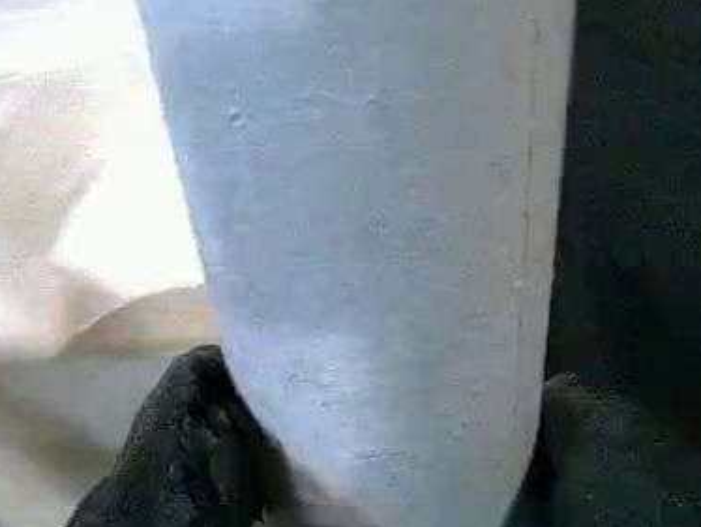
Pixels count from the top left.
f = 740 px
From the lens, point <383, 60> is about 6.0 centimeters away.
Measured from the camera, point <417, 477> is 7.9 centimeters away.
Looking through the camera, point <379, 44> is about 6.0 centimeters away.
